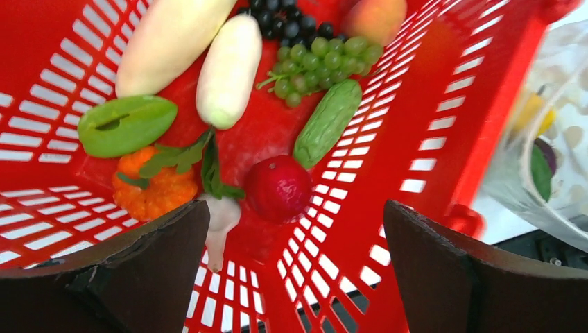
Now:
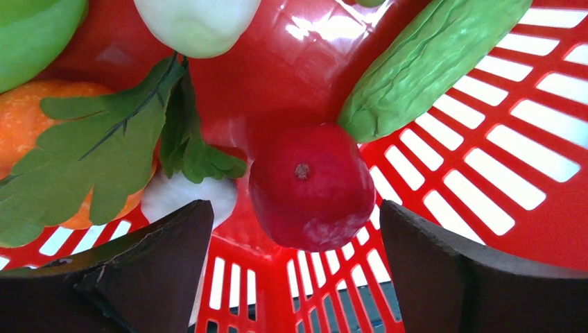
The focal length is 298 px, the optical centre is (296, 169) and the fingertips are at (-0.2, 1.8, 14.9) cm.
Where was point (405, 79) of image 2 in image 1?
[315, 129]
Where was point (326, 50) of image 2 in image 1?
[280, 129]
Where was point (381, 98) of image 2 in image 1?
[307, 139]
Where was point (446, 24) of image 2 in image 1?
[326, 106]
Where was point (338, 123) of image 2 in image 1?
[291, 158]
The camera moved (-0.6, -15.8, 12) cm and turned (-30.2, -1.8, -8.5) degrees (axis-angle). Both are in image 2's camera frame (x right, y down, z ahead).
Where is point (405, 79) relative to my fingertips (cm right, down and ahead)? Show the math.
Same point in image 1: (315, 129)
Lens distortion: small
With the camera's turn undone = (315, 129) rotated by (30.2, 1.8, 8.5) degrees = (352, -57)
Disparity in y = -57 - 79 = -136 px
Pixels from centre = -57 - 169 = -226 px
Depth = (focal length * move down - pixels from centre * move ahead) / disparity = (298 * (-15.8) - (-226) * 12) / (-136) = (-4708.4 - (-2712)) / (-136) = -1996.4 / (-136) = 14.7 cm
Right of the camera = (x - centre x) * depth / focal length = (405 - 296) * 14.7 / 298 = 5.4 cm
Down from the camera = (y - centre y) * depth / focal length = (79 - 169) * 14.7 / 298 = -4.4 cm
Offset = (right, down, depth) - fingertips = (5.4, -4.4, 14.7) - (-0.2, 1.8, 14.9) = (5.6, -6.2, -0.2) cm
Is that point where the fingertips would close? no
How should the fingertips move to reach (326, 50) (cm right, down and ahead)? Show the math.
Same point in image 1: (280, 129)
Lens distortion: small
With the camera's turn undone = (280, 129) rotated by (30.2, 1.8, 8.5) degrees = (308, -64)
Disparity in y = -64 - 50 = -114 px
Pixels from centre = -64 - 169 = -233 px
Depth = (focal length * move down - pixels from centre * move ahead) / disparity = (298 * (-15.8) - (-233) * 12) / (-114) = (-4708.4 - (-2796)) / (-114) = -1912.4 / (-114) = 16.8 cm
Right of the camera = (x - centre x) * depth / focal length = (326 - 296) * 16.8 / 298 = 1.7 cm
Down from the camera = (y - centre y) * depth / focal length = (50 - 169) * 16.8 / 298 = -6.7 cm
Offset = (right, down, depth) - fingertips = (1.7, -6.7, 16.8) - (-0.2, 1.8, 14.9) = (1.9, -8.5, 1.9) cm
Is that point where the fingertips would close? no
